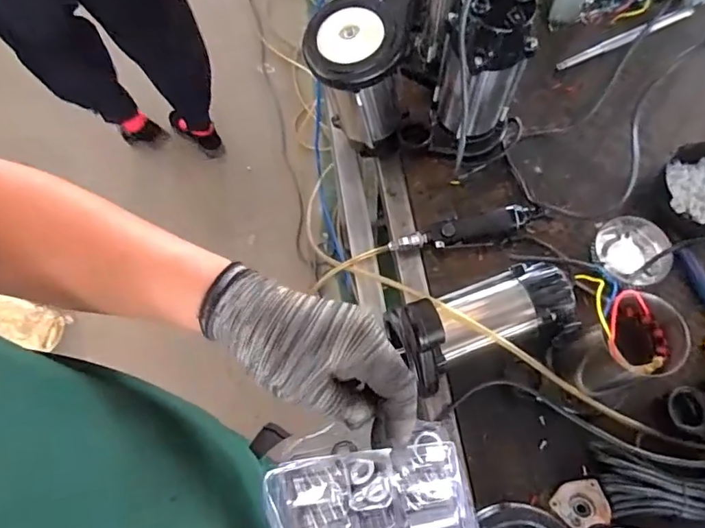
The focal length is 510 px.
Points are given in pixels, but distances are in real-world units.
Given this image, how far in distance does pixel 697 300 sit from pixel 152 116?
1503 mm

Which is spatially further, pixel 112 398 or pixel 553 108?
pixel 553 108

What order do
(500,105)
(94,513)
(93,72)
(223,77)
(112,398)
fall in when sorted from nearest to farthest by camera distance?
1. (94,513)
2. (112,398)
3. (500,105)
4. (93,72)
5. (223,77)

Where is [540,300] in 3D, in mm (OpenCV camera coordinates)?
(244, 48, 662)

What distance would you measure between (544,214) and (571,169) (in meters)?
0.116

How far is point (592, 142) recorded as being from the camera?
2.727 ft

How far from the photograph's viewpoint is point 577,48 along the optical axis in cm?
88.6

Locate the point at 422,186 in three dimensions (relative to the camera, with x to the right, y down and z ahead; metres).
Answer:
(0.111, -0.122, 0.817)

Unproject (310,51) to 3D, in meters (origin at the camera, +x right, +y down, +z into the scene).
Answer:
(-0.051, -0.259, 0.637)

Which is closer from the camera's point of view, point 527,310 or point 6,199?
point 6,199

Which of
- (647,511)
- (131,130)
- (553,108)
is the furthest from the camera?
(131,130)

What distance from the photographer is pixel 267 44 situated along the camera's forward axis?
6.368 feet

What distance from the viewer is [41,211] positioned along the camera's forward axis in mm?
361

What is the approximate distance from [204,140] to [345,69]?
3.884 feet

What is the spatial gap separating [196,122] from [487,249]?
1.206 m

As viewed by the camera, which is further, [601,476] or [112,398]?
[601,476]

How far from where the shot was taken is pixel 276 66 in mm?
1900

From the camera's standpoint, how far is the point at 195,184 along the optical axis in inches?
69.04

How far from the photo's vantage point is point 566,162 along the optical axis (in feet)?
2.707

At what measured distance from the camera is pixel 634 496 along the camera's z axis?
588mm

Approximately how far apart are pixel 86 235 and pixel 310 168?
1435 mm

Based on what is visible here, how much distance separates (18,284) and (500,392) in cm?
55.9

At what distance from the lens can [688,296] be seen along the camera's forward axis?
720 mm
